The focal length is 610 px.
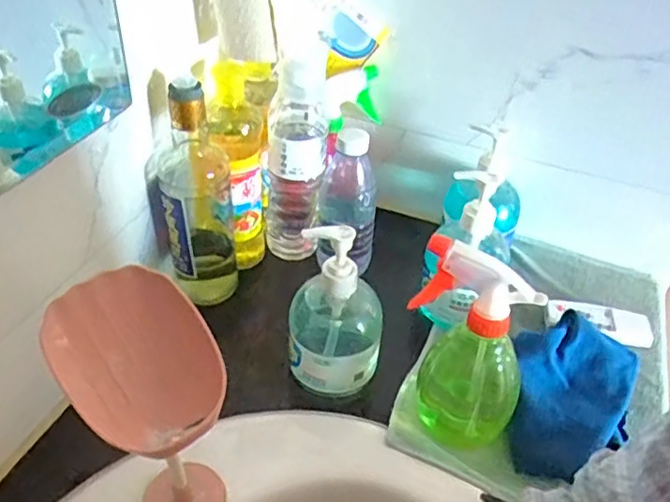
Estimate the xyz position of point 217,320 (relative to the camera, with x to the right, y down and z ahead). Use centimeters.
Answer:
(-14.3, 8.5, 73.9)

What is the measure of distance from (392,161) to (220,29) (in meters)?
0.270

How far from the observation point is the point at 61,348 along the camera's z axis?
358mm

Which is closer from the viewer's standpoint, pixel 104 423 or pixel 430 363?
pixel 104 423

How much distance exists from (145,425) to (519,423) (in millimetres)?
316

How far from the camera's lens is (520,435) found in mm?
517

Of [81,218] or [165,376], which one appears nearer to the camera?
[165,376]

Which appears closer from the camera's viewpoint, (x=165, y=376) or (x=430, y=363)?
(x=165, y=376)

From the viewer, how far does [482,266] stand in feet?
1.422

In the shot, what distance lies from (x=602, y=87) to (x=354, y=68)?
0.843ft

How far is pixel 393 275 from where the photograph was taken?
0.715m

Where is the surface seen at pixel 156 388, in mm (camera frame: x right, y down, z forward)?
(-113, 87, 385)

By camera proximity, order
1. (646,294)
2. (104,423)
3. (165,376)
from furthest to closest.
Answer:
(646,294) > (165,376) > (104,423)

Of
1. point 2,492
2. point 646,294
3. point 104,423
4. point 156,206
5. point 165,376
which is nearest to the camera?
point 104,423

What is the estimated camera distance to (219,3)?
525 millimetres

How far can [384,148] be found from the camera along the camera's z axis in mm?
724

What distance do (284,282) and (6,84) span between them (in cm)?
39.8

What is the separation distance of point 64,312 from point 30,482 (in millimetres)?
201

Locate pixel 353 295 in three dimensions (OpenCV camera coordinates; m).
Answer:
(0.016, 0.039, 0.524)

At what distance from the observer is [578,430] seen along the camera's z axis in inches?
20.25

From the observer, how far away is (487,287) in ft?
1.437

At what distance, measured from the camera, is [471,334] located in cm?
46.9

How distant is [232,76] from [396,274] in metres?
0.298
